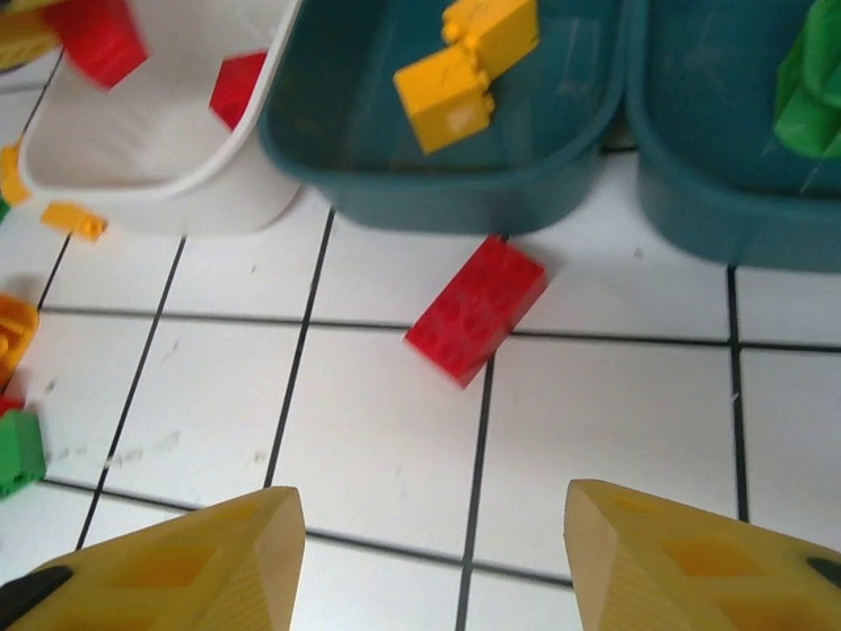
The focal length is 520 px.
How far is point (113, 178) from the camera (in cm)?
33.9
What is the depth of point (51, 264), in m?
0.348
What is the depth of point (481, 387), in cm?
23.4
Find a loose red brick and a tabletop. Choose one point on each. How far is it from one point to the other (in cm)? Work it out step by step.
Loose red brick: pixel (476, 309), depth ≈ 22.8 cm
Tabletop: pixel (631, 381), depth ≈ 21.7 cm
Offset across the image ≈ 7.1 cm
Depth offset = 22.8 − 21.7 = 1.1 cm
Total distance = √(offset across the image² + depth offset²) = √(7.1² + 1.1²) = 7.2 cm
